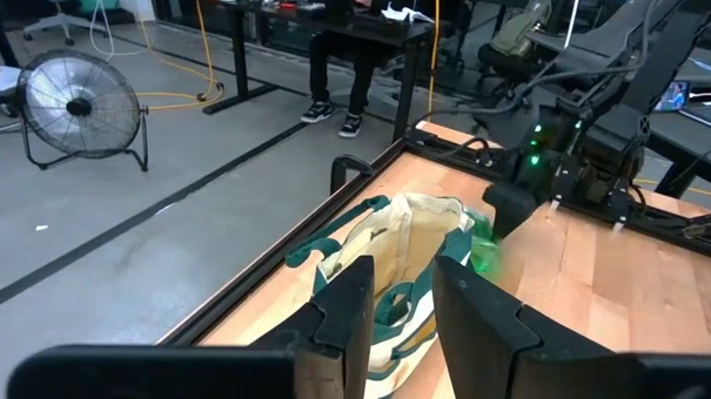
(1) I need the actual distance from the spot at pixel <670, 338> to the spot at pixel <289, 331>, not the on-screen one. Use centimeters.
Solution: 60.5
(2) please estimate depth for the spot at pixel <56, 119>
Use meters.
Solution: 2.031
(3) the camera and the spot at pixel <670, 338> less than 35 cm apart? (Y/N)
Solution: N
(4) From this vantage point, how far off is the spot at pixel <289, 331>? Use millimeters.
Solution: 62
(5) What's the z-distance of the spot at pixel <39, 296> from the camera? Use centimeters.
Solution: 146.5
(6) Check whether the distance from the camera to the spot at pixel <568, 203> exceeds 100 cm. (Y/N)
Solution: N
